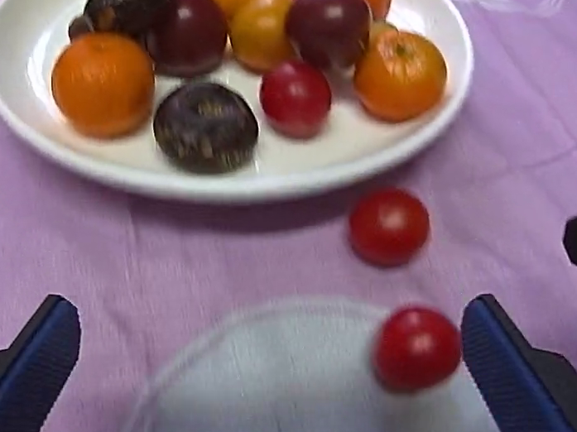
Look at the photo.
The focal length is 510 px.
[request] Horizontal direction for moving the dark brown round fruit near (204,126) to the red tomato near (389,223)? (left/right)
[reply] Right.
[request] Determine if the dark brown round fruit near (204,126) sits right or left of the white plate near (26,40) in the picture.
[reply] Right.
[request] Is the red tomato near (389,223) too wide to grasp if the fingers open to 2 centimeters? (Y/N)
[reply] Y.
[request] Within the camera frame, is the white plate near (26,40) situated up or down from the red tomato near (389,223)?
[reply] Up.
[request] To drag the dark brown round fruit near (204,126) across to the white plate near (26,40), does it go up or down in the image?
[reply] Up.
